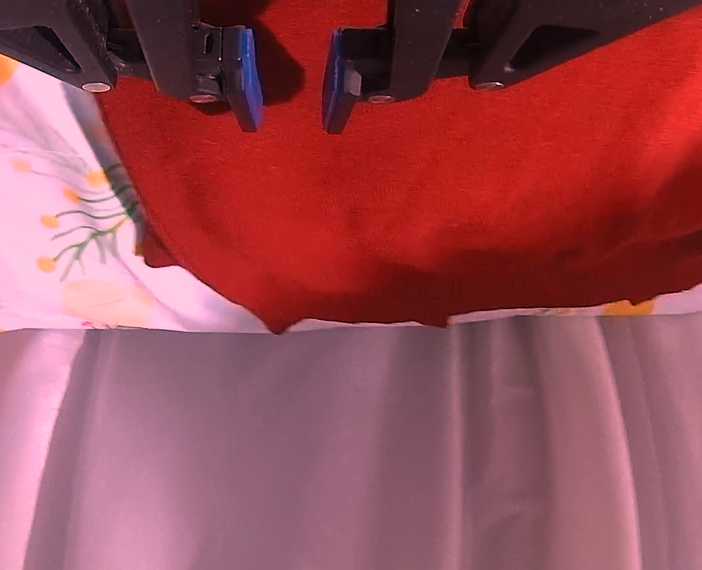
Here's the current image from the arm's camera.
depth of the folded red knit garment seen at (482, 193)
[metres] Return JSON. {"answer_m": 0.238}
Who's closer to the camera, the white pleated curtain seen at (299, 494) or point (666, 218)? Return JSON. {"answer": "point (666, 218)"}
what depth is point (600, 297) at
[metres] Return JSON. {"answer_m": 0.355}
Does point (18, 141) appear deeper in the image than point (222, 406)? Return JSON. {"answer": false}
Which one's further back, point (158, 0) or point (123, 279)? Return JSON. {"answer": "point (123, 279)"}
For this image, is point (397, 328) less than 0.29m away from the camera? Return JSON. {"answer": false}
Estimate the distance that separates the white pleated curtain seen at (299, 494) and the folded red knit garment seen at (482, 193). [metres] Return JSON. {"answer_m": 0.269}
